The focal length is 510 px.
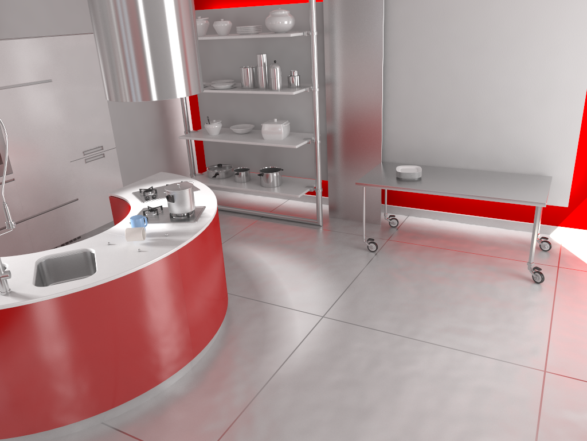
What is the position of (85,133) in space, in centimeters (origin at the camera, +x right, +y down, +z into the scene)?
(-211, -88, 515)

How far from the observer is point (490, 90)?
4.46 m

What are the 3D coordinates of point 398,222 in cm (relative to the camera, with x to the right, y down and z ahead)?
(108, 2, 525)

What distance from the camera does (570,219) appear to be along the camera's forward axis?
480cm

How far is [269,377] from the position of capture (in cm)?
319

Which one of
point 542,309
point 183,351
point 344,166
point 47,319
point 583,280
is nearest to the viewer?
point 47,319

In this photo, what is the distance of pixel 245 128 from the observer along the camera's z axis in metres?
5.68

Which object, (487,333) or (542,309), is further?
(542,309)

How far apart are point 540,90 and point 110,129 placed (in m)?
4.19

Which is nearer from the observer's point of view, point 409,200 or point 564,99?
point 564,99

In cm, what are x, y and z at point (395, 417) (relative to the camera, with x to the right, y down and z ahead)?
(57, 109, 282)

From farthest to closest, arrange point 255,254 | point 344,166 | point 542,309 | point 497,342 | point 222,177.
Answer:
point 222,177 > point 344,166 > point 255,254 > point 542,309 > point 497,342

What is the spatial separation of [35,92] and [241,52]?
6.88 feet

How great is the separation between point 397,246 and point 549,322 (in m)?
1.58

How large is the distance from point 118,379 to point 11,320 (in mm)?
671

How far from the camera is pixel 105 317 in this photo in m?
2.69

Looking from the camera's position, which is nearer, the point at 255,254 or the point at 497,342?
the point at 497,342

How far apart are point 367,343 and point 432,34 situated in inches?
110

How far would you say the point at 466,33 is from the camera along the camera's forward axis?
4.39 meters

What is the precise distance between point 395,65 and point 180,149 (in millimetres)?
2965

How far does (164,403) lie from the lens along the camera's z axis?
3.02 meters

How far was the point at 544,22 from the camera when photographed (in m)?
4.09

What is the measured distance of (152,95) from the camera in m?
3.12
